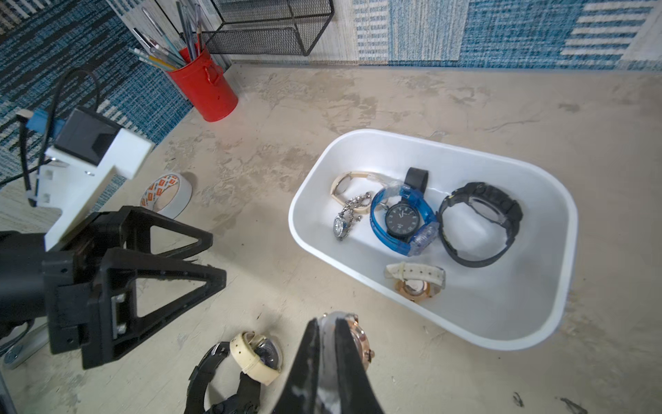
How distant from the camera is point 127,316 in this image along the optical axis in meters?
0.155

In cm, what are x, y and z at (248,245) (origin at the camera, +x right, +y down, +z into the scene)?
(-11.5, 5.5, 34.1)

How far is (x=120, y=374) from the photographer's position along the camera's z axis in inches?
11.64

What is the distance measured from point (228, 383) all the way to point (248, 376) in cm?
5.5

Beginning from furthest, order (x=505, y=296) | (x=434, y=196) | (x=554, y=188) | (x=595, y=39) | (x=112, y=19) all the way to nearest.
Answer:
(x=112, y=19) → (x=595, y=39) → (x=434, y=196) → (x=505, y=296) → (x=554, y=188)

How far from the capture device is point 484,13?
36.9 centimetres

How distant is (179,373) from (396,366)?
0.827 ft

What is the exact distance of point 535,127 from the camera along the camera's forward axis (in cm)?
31.5

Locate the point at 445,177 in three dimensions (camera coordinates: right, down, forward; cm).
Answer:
(14.4, -3.1, 28.2)

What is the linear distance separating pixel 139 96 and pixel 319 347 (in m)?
0.730

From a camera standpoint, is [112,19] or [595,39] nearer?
[595,39]

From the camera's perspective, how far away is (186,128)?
55.6cm

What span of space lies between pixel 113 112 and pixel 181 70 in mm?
230

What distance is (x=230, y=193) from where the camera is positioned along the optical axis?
406mm

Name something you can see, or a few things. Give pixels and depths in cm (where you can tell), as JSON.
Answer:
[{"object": "cream band", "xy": [343, 183]}, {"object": "white-strapped watch", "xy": [415, 277], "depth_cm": 20.4}, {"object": "silver chain watch", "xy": [342, 224]}, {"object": "blue translucent watch", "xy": [401, 218], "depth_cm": 28.8}, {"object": "rose-gold watch", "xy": [362, 344], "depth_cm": 8.1}, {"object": "large black watch", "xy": [480, 222], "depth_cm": 26.9}]

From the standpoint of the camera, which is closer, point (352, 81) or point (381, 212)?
point (381, 212)

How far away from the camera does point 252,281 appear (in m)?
0.311

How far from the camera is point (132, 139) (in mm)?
171
